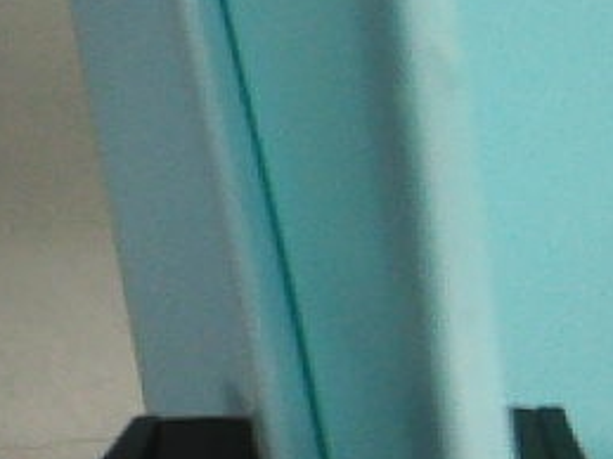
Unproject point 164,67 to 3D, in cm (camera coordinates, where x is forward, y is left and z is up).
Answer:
(11.8, 1.4, 1.7)

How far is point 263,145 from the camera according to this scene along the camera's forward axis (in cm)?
9.6

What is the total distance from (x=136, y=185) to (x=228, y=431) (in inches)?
2.53

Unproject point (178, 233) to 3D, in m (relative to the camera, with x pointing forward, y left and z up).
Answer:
(0.126, 0.014, 0.000)

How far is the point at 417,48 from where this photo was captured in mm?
74

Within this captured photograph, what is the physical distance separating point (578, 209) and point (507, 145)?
0.01 meters

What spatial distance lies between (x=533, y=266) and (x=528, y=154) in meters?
0.02

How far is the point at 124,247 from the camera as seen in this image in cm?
20.2

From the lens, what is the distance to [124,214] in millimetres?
190

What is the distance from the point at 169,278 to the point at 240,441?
0.138 feet

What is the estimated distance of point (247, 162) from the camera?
0.321 feet

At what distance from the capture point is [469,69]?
166mm

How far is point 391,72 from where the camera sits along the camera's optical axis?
2.96 inches

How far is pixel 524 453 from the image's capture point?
9.7cm

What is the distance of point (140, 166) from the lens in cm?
15.1

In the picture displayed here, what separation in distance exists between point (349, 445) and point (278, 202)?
0.02m

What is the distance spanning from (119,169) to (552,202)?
0.07 meters

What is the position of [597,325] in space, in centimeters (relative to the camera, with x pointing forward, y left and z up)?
(17.2, -4.3, -1.4)
